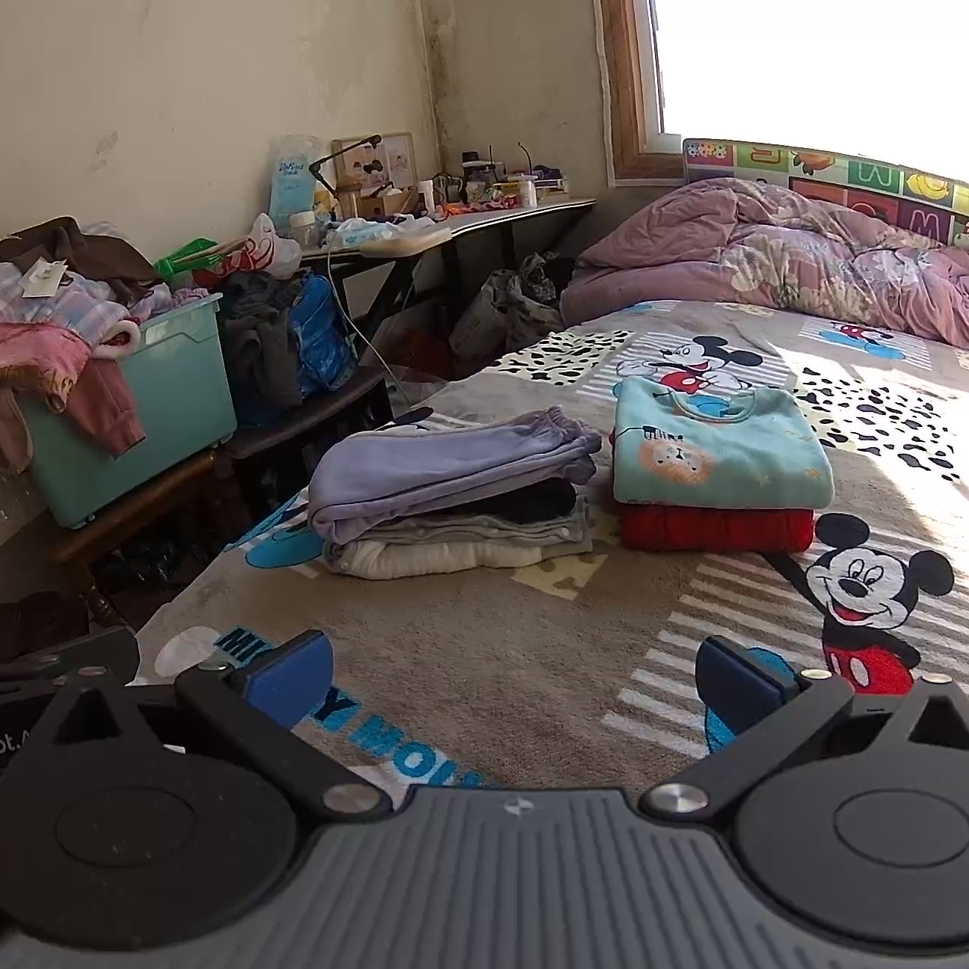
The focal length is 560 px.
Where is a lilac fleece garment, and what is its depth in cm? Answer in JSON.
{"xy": [374, 477], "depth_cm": 51.1}
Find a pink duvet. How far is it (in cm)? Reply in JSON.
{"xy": [926, 288], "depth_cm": 102.9}
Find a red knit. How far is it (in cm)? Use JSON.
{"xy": [648, 528], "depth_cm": 50.6}
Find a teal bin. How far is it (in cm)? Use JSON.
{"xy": [175, 376], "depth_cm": 90.4}
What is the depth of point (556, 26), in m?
1.406
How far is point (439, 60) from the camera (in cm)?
167.0
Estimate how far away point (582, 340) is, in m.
1.096
